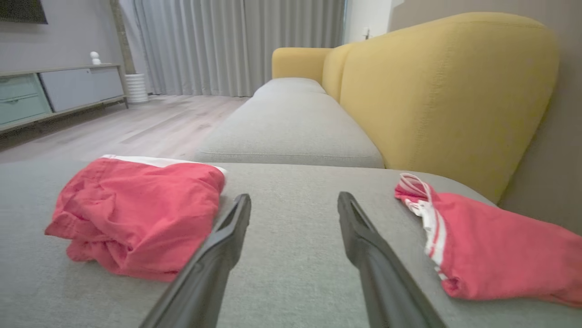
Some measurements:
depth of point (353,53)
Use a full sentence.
The range from the camera to point (353,53) is 1.24 metres.
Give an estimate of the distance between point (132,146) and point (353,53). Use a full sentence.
Between point (132,146) and point (353,53), the distance is 1.60 metres.
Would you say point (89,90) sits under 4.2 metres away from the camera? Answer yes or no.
yes
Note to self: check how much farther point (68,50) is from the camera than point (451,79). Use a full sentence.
Seen from the camera, point (68,50) lies further off than point (451,79) by about 1.67 metres.
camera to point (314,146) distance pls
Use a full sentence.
Point (314,146) is at a depth of 0.63 metres.
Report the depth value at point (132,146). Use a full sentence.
The scene depth at point (132,146) is 1.58 metres.
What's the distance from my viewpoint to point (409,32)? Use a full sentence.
Point (409,32) appears at a camera distance of 0.63 metres.
